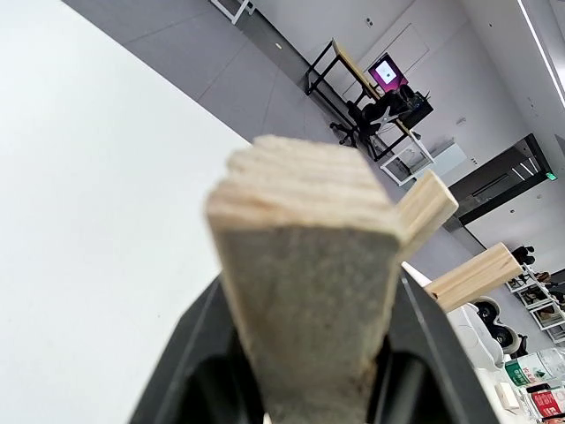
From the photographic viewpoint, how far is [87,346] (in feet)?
0.640

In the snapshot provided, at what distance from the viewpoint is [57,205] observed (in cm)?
23.3

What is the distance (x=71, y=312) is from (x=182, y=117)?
32.2 cm

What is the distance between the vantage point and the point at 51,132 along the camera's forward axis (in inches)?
10.37

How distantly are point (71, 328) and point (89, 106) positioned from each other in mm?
256

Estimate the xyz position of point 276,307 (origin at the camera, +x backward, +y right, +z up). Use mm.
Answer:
(-53, -4, -17)

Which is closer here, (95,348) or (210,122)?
(95,348)

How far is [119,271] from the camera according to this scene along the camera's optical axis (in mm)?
238

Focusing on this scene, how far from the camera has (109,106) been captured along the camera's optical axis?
33.1 centimetres

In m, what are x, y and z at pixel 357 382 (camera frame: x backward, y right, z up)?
(-0.061, 0.013, -0.036)

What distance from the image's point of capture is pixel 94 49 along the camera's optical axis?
0.365 metres

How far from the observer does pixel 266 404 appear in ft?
0.215

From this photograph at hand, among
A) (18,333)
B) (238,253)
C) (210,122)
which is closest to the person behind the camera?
(238,253)

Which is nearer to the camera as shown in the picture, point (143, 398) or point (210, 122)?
point (143, 398)

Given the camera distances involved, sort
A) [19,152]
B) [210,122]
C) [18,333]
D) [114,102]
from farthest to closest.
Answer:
1. [210,122]
2. [114,102]
3. [19,152]
4. [18,333]

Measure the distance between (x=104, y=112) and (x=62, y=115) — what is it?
0.048 m

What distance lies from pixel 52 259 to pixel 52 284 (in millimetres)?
22

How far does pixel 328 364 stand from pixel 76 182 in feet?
0.992

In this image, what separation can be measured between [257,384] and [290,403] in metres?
0.010

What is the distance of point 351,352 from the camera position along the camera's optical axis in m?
0.057

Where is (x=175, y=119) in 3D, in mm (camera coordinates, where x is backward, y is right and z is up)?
(-403, -187, 159)

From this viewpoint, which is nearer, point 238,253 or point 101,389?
point 238,253

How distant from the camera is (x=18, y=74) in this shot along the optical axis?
269mm
